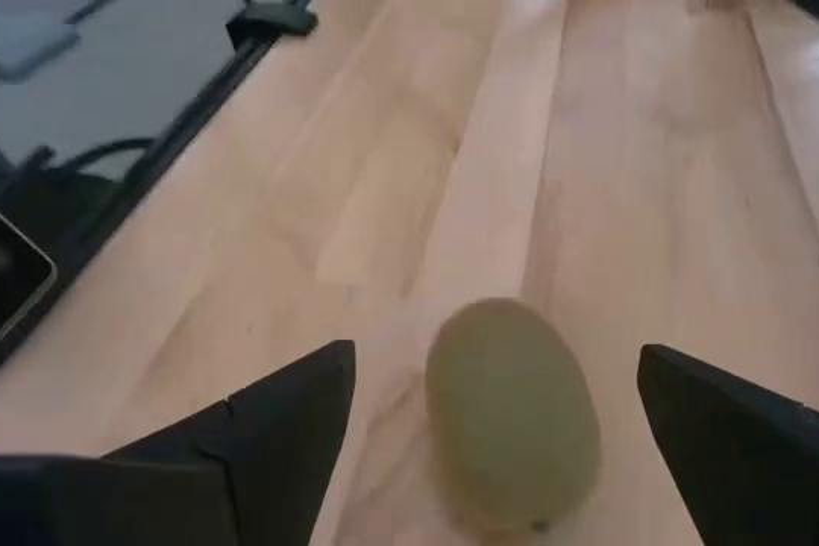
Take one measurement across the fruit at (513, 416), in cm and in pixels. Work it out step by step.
Physical size ≈ 4.8 cm
Edge pixels: (434, 435), (590, 398)
Size in pixels = sqrt((590 - 434)^2 + (435 - 398)^2) = 160 px
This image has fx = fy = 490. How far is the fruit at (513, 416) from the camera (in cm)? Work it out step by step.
Distance from the camera = focal length * physical size / size in pixels = 490 * 4.8 / 160 = 14.7 cm
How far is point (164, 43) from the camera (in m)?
0.342
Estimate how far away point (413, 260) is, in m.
0.225
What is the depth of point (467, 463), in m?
0.133
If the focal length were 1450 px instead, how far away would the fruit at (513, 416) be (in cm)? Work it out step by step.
Distance from the camera = focal length * physical size / size in pixels = 1450 * 4.8 / 160 = 43.5 cm
